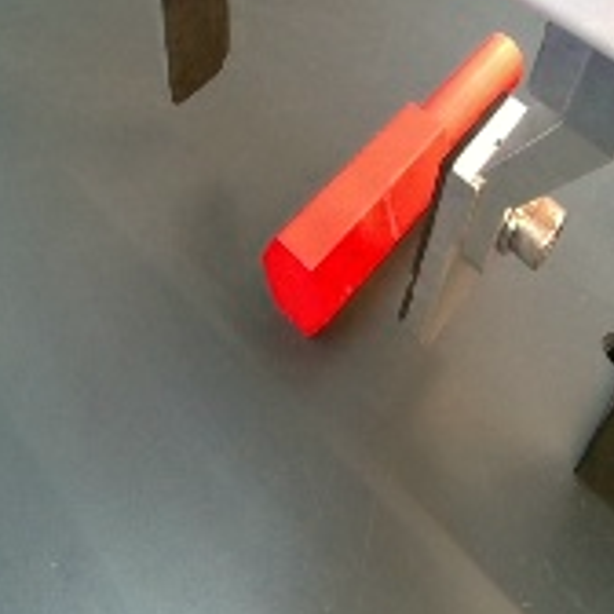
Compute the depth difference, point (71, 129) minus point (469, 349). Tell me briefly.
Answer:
Approximately 3.6 cm.
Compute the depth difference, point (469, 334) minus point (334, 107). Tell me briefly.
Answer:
Approximately -4.2 cm.
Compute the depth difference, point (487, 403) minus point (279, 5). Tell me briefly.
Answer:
Approximately -8.1 cm.
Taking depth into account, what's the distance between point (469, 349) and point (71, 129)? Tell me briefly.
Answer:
About 13.5 cm.
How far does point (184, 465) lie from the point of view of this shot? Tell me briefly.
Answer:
Maybe 13.0 cm.
